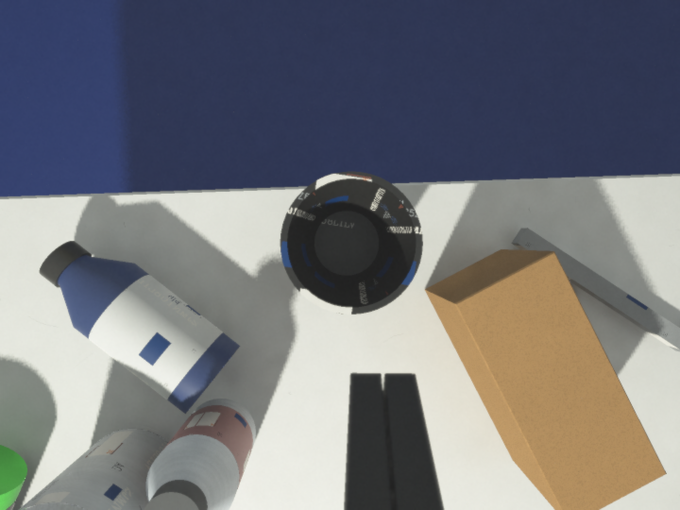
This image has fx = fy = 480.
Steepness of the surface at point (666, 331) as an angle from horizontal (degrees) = 0
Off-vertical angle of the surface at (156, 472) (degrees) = 30
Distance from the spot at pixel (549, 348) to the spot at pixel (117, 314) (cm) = 25.8
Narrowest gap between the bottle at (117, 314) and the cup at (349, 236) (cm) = 6.7
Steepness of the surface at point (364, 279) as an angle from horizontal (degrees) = 78
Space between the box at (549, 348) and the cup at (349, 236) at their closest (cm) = 2.6
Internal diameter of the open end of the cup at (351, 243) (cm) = 7.5
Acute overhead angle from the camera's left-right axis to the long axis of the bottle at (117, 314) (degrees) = 39
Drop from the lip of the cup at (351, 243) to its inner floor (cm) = 7.3
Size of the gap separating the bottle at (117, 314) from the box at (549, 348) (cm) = 13.7
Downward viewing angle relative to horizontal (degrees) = 88
